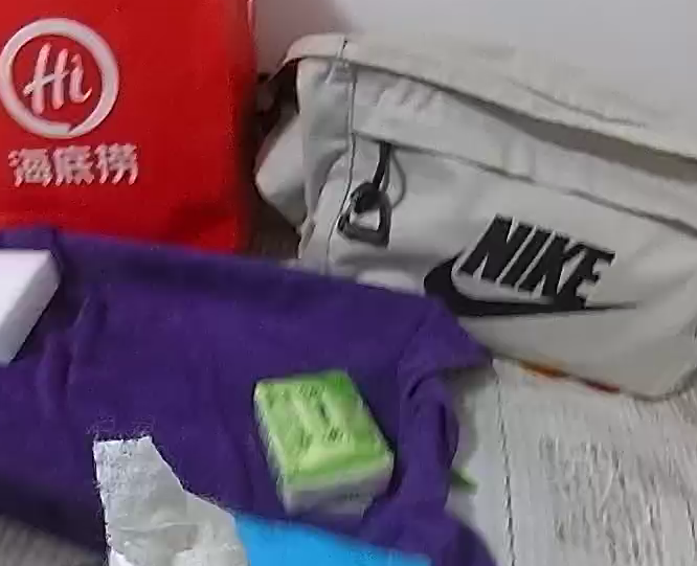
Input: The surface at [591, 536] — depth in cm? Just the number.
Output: 31.3
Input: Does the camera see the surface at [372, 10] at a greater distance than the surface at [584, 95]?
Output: yes
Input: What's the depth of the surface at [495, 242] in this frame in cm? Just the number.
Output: 38.4
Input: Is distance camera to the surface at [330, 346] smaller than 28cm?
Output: no
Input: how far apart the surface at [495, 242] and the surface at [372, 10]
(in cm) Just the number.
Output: 22.4
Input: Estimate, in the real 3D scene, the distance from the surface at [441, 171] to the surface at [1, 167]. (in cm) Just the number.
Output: 30.4
